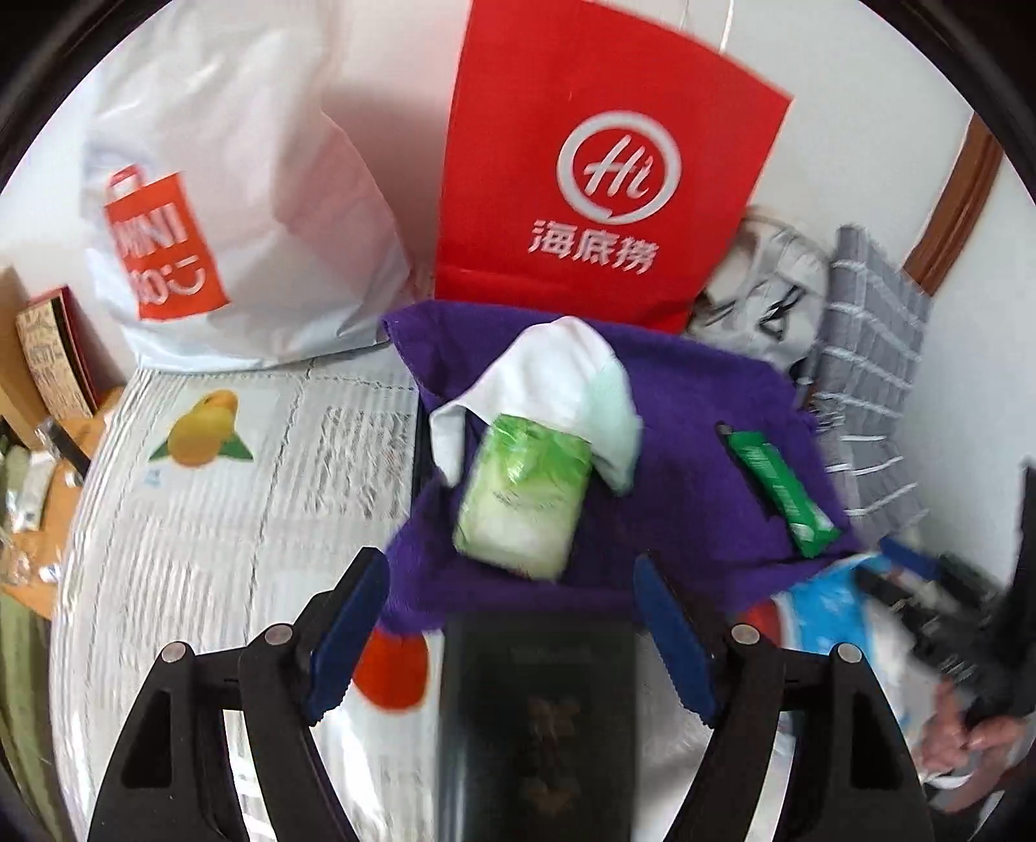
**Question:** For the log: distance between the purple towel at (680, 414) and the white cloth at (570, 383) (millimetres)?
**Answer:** The vector from the purple towel at (680, 414) to the white cloth at (570, 383) has a length of 120 mm.

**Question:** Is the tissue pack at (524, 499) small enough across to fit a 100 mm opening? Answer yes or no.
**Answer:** yes

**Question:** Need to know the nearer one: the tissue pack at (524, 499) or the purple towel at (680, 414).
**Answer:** Weighing the tissue pack at (524, 499) against the purple towel at (680, 414) for camera distance, the nearer is the tissue pack.

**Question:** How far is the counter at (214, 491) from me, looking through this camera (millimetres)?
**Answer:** The distance between the lens and the counter at (214, 491) is 196 mm.

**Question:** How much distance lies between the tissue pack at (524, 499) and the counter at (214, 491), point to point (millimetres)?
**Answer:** A straight line from the tissue pack at (524, 499) to the counter at (214, 491) would be 190 mm long.

